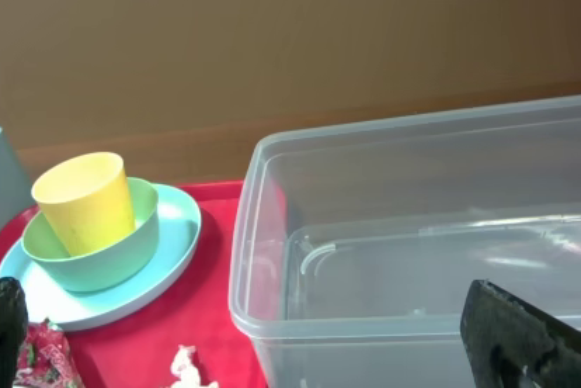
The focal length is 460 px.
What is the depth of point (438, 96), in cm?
59.1
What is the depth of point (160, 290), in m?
0.347
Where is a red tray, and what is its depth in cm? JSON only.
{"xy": [125, 350], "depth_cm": 31.7}
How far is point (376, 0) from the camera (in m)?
0.548
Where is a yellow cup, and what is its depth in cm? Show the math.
Pixel: (82, 191)
Endpoints: (47, 220), (126, 186)
Size in the image = sqrt((126 - 47)^2 + (220 - 186)^2) = 86 px
Actual size ≈ 6.4 cm
Depth = focal length * actual size / size in the image = 460 * 6.4 / 86 = 34.2 cm
